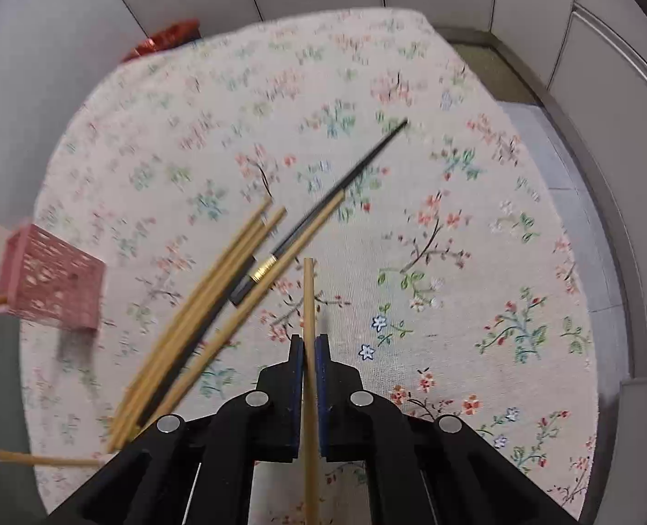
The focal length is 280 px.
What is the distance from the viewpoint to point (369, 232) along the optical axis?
0.182 metres

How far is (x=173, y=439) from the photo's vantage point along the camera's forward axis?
0.061 m

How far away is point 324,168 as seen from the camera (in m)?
0.206

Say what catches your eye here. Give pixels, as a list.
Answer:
- gold band (263, 269)
- pink perforated basket (50, 280)

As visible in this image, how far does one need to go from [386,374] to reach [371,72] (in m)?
0.273

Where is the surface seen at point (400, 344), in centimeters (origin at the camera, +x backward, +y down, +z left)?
(-15.2, 4.6, -4.4)

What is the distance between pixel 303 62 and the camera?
264mm

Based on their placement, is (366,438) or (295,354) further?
(295,354)

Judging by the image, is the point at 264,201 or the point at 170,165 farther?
the point at 170,165

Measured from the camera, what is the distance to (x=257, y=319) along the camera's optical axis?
173mm

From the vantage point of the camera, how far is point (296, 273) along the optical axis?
0.180 meters

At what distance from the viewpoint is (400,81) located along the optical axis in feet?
0.754

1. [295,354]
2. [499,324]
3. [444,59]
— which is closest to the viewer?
[295,354]

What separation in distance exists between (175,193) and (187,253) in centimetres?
6.7

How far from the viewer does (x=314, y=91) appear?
0.789ft

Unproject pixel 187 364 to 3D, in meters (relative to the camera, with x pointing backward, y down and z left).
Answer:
(-0.170, 0.070, 0.093)

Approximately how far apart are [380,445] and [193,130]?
0.308m

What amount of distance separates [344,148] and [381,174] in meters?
0.038
